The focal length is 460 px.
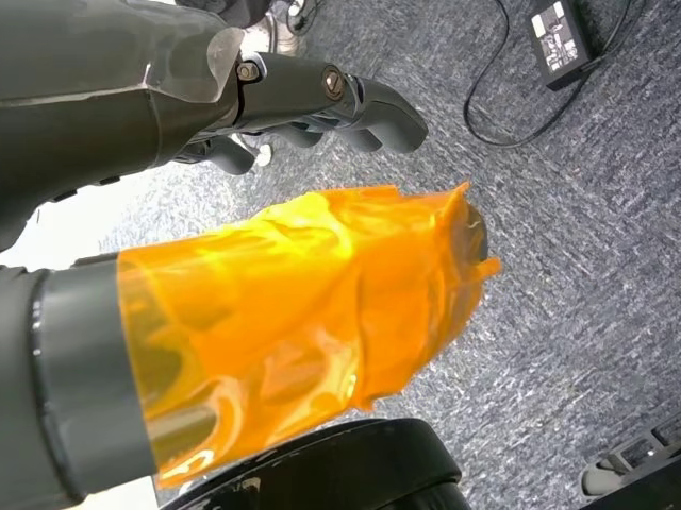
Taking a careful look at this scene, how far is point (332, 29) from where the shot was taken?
2.852 feet

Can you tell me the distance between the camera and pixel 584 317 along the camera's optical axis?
1.701 feet

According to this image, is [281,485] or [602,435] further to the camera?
[602,435]

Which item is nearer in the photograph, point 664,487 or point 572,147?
point 664,487

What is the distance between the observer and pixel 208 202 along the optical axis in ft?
3.691

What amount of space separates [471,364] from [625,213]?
24.5cm

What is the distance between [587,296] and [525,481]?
0.221 metres

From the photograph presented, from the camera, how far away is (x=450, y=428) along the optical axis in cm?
60.9

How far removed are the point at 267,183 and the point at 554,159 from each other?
1.859ft

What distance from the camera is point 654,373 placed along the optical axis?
1.543 ft

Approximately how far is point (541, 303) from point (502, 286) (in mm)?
49

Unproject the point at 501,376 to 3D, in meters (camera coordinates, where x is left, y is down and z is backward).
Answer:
(-0.192, 0.147, -0.571)

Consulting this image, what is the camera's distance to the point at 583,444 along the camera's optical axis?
505 millimetres

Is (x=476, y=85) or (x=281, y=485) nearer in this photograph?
(x=281, y=485)

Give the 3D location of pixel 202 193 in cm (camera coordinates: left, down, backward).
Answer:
(35.4, -15.7, -114.7)

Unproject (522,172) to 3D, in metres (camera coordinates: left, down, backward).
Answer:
(-0.222, -0.102, -0.583)

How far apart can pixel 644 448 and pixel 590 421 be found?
0.172 feet

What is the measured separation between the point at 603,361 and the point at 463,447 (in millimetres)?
201

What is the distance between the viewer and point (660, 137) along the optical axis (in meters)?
0.489

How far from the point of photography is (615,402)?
490mm

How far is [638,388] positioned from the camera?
478 mm
